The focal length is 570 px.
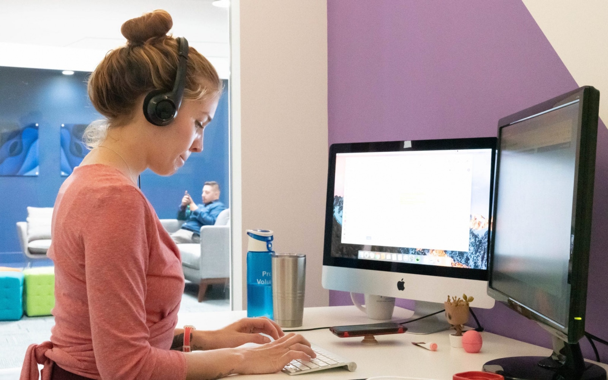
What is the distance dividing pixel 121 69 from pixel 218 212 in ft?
7.10

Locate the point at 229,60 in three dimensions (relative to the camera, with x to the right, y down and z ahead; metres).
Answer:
(-0.31, -0.54, 2.40)

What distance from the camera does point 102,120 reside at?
1119mm

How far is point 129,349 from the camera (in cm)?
89

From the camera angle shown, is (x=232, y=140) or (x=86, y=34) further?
(x=86, y=34)

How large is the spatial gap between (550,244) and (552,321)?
0.12 m

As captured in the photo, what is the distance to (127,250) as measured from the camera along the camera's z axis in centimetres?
89

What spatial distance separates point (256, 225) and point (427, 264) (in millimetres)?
986

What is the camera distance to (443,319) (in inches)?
60.5

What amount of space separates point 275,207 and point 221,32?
123cm

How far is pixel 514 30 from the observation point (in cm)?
142

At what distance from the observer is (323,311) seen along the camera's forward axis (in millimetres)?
1750

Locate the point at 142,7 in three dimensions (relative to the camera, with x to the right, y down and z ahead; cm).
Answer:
(-93, -104, 329)

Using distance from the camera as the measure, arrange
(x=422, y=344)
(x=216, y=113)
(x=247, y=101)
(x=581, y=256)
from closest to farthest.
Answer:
1. (x=581, y=256)
2. (x=422, y=344)
3. (x=247, y=101)
4. (x=216, y=113)

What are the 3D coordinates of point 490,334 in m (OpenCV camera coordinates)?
(0.47, 0.37, 1.45)

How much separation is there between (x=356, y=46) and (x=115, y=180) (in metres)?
1.44

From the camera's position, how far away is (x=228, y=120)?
2488 millimetres

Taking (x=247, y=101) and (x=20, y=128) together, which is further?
(x=20, y=128)

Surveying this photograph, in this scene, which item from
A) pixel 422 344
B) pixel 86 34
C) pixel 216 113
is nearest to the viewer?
pixel 422 344

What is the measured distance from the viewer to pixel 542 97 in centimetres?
133

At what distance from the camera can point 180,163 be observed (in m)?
1.16

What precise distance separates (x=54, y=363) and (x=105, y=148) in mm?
387

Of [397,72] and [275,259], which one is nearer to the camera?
[275,259]
